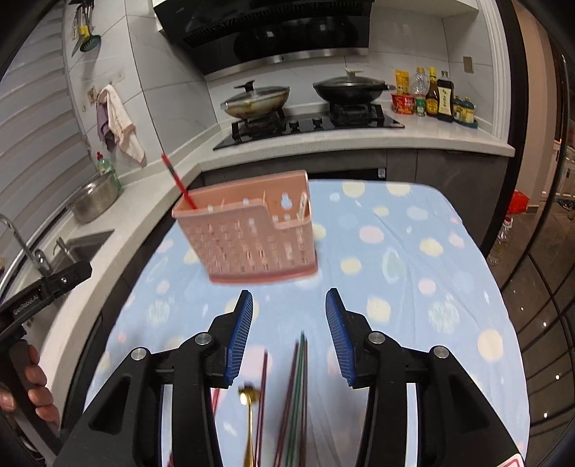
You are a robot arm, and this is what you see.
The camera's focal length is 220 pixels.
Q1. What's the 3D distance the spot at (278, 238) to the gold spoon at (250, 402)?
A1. Straight line: 21.2 cm.

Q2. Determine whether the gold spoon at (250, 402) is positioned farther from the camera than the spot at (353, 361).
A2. Yes.

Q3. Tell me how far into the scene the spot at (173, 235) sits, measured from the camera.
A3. 49.8 cm, roughly.

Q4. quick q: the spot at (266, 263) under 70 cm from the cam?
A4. Yes.

